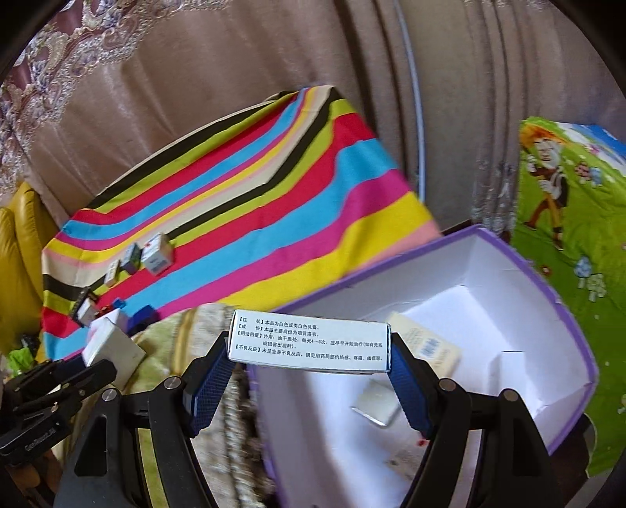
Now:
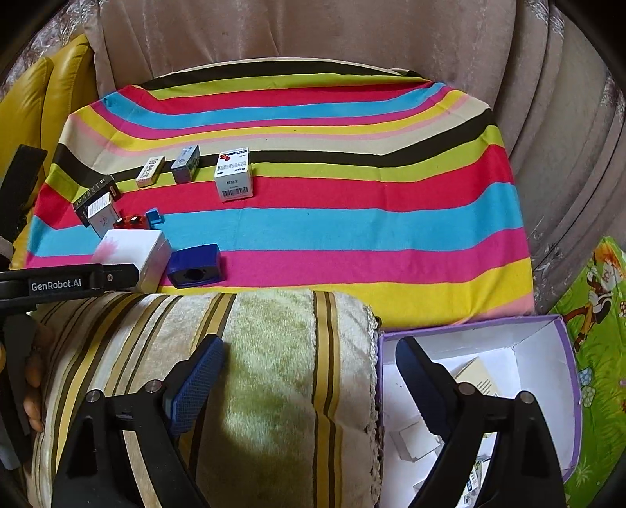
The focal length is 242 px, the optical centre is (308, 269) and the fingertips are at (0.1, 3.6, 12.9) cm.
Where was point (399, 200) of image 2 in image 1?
[272, 214]
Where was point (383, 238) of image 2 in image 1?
[256, 251]
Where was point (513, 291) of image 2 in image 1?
[397, 233]
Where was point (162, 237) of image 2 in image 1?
[121, 312]
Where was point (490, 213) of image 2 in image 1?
[343, 178]
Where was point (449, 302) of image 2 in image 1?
[315, 276]
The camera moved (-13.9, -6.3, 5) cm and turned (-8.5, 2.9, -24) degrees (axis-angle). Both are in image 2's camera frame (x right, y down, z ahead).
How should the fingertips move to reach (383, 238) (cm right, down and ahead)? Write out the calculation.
In image 1: (256, 251)
Lens distortion: small
Corrected for the turn = (256, 251) rotated by (8.5, -2.9, 24) degrees = (262, 192)
Parallax in x = 262 - 383 = -121 px
Pixels from centre = 262 - 308 = -46 px
Depth = (focal length * move right - pixels from centre * move ahead) / parallax = (242 * (-13.9) - (-46) * 5) / (-121) = (-3363.8 - (-230)) / (-121) = -3133.8 / (-121) = 25.9 cm
Right of the camera ~ 8.3 cm
Down from the camera ~ -3.5 cm
From the fingertips = (right, down, depth) - fingertips = (8.3, -3.5, 25.9) - (0.1, 3.6, 12.9) = (8.2, -7.1, 13.0) cm
Is that point where the fingertips would close? no
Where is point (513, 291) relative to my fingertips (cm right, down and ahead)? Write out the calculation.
In image 1: (397, 233)
Lens distortion: too large to triangulate
Depth by eye ~ 20.7 cm
Right of the camera ~ 24.2 cm
Down from the camera ~ 2.6 cm
From the fingertips = (right, down, depth) - fingertips = (24.2, 2.6, 20.7) - (0.1, 3.6, 12.9) = (24.1, -1.0, 7.8) cm
Is that point where the fingertips would close? no
